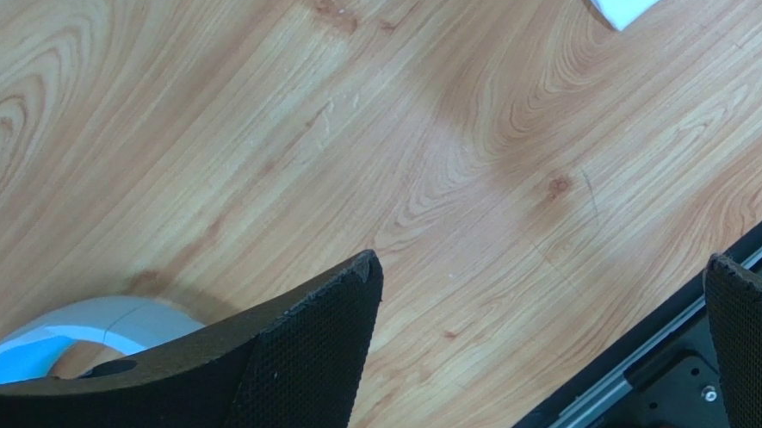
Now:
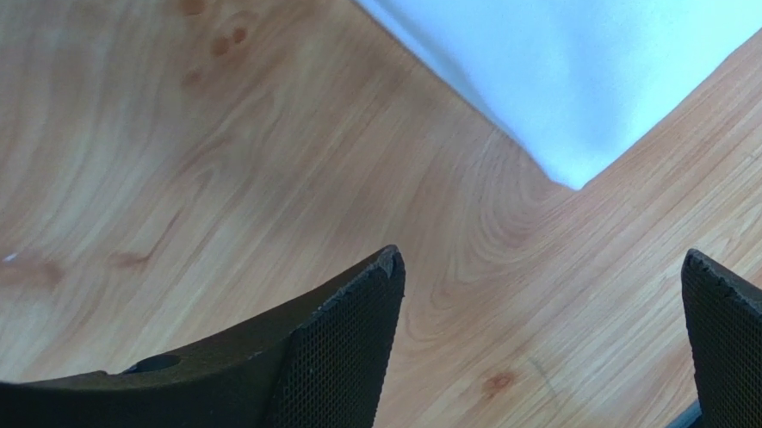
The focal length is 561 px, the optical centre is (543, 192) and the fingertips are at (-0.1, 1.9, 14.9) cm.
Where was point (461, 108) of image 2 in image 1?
out of view
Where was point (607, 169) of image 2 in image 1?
[640, 31]
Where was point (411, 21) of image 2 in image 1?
out of view
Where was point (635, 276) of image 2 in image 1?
[657, 121]
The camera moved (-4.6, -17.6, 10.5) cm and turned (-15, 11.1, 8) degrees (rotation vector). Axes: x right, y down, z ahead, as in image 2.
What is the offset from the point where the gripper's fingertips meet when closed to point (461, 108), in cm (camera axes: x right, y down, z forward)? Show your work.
Match in image 1: out of view, so can't triangulate
Depth by eye ≈ 16.8 cm
Right of the camera = (x − centre x) × depth / focal length = (461 − 543) × 16.8 / 561 = -2.5 cm
Down from the camera = (y − centre y) × depth / focal length = (108 − 192) × 16.8 / 561 = -2.5 cm
Offset = (right, down, depth) − fingertips = (-2.5, -2.5, 16.8) − (-0.1, 1.9, 14.9) = (-2.4, -4.4, 1.9) cm
Would the fingertips close on that exact spot? no
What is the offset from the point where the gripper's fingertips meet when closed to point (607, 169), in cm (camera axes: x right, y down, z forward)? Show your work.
Match in image 1: (640, 31)
Lens distortion: small
Corrected for the turn = (640, 31) rotated by (15, -11.1, -8) degrees = (498, -148)
Disparity in y = -148 − 169 = -317 px
Pixels from centre = -148 − 192 = -340 px
Depth = (focal length × move down − pixels from centre × move ahead) / disparity = (561 × (-17.6) − (-340) × 10.5) / (-317) = (-9873.6 − (-3570)) / (-317) = -6303.6 / (-317) = 19.9 cm
Right of the camera = (x − centre x) × depth / focal length = (607 − 543) × 19.9 / 561 = 2.3 cm
Down from the camera = (y − centre y) × depth / focal length = (169 − 192) × 19.9 / 561 = -0.8 cm
Offset = (right, down, depth) − fingertips = (2.3, -0.8, 19.9) − (-0.1, 1.9, 14.9) = (2.4, -2.7, 5.0) cm
Would the fingertips close on that exact spot? no
